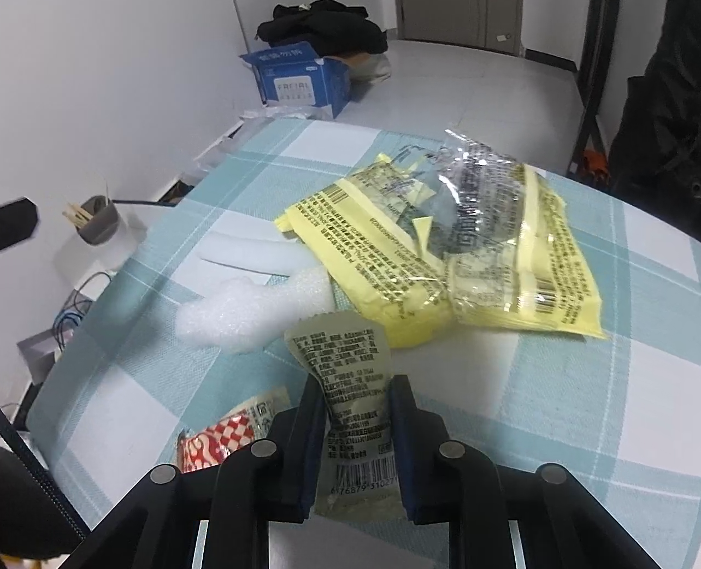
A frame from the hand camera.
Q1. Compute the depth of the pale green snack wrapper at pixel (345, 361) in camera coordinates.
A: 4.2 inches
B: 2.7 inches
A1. A

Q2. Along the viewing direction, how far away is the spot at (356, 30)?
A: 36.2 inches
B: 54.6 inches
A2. A

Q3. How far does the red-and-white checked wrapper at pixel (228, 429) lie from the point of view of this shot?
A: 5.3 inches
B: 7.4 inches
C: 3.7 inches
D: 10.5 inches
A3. A

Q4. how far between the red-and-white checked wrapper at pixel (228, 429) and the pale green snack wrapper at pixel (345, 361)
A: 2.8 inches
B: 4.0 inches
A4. A

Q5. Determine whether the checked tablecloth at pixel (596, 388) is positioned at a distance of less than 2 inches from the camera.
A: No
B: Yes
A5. A

